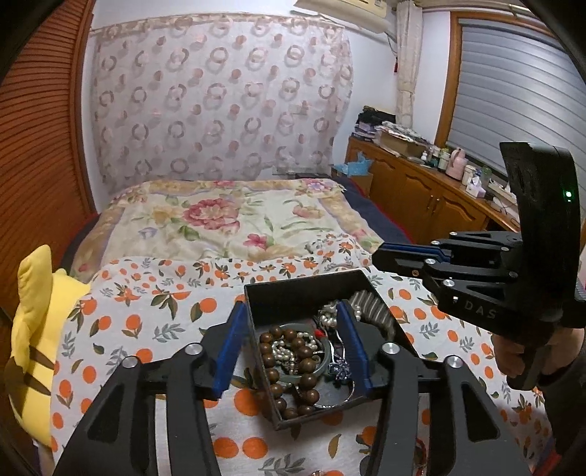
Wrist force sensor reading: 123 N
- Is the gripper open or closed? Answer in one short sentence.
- The gripper is open.
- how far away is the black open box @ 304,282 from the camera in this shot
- Approximately 22.3 cm
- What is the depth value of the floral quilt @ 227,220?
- Approximately 93.0 cm
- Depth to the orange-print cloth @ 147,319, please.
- Approximately 21.2 cm
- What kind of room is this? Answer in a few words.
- A bedroom
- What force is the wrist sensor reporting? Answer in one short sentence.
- The wrist sensor is reporting a force of 123 N.
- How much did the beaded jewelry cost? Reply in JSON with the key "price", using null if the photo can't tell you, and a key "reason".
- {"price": null, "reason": "The photo does not show what the jewelry cost."}
